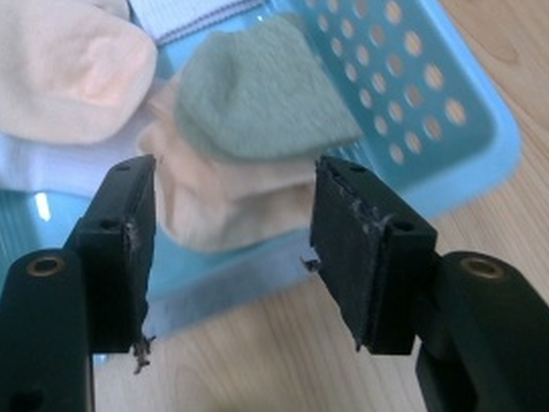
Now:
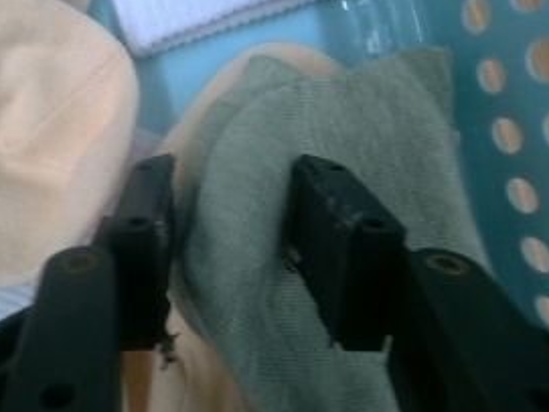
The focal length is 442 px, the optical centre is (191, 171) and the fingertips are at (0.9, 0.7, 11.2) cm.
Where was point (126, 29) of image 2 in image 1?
[147, 31]
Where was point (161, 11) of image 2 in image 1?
[163, 22]
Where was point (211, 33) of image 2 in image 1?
[190, 31]
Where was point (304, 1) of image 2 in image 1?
[233, 11]
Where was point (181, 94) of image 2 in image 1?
[178, 61]
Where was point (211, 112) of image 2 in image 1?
[194, 65]
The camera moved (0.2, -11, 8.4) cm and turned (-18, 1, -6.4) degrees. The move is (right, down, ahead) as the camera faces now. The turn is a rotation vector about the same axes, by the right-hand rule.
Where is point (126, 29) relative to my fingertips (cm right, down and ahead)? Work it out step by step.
Same point in image 1: (147, 31)
Lens distortion: small
Without the rotation = (147, 31) rotated by (18, -1, 6.4) degrees = (158, -151)
Shift in y = -151 − 29 = -180 px
Pixels from centre = -151 − 171 = -322 px
Depth = (focal length × move down − pixels from centre × move ahead) / shift = (442 × (-11) − (-322) × 8.4) / (-180) = (-4862 − (-2704.8)) / (-180) = -2157.2 / (-180) = 12.0 cm
Right of the camera = (x − centre x) × depth / focal length = (126 − 191) × 12.0 / 442 = -1.8 cm
Down from the camera = (y − centre y) × depth / focal length = (29 − 171) × 12.0 / 442 = -3.9 cm
From the fingertips = (right, down, depth) − fingertips = (-1.8, -3.9, 12.0) − (0.9, 0.7, 11.2) = (-2.7, -4.6, 0.8) cm
Between the fingers? no
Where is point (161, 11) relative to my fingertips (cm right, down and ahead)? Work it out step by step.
Same point in image 1: (163, 22)
Lens distortion: small
Without the rotation = (163, 22) rotated by (18, -1, 6.4) degrees = (178, -161)
Shift in y = -161 − 11 = -172 px
Pixels from centre = -161 − 171 = -332 px
Depth = (focal length × move down − pixels from centre × move ahead) / shift = (442 × (-11) − (-332) × 8.4) / (-172) = (-4862 − (-2788.8)) / (-172) = -2073.2 / (-172) = 12.1 cm
Right of the camera = (x − centre x) × depth / focal length = (161 − 191) × 12.1 / 442 = -0.8 cm
Down from the camera = (y − centre y) × depth / focal length = (11 − 171) × 12.1 / 442 = -4.4 cm
From the fingertips = (right, down, depth) − fingertips = (-0.8, -4.4, 12.1) − (0.9, 0.7, 11.2) = (-1.7, -5.1, 0.9) cm
Between the fingers? no
